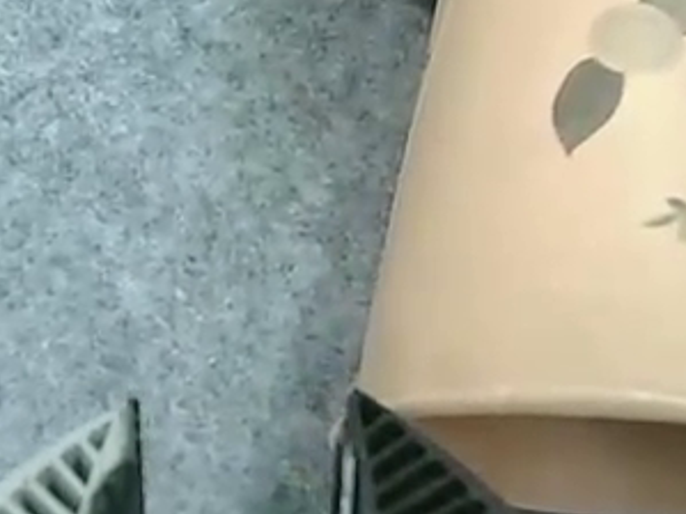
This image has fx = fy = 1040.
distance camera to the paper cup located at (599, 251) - 13 centimeters
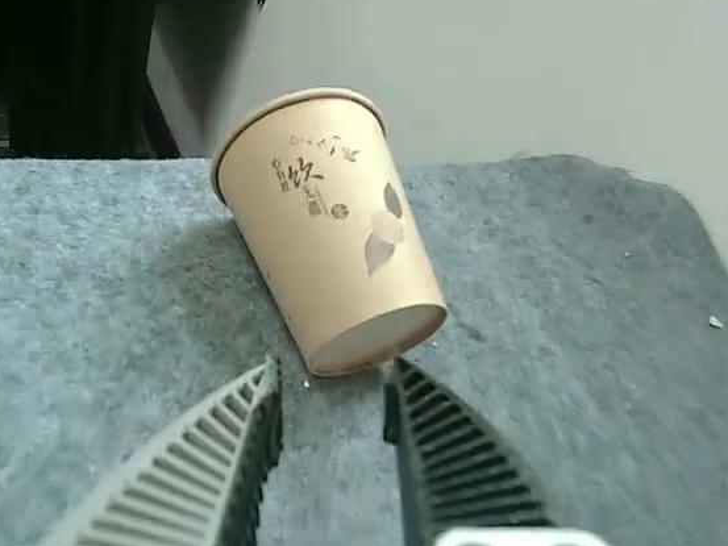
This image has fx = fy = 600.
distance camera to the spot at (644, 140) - 39 centimeters
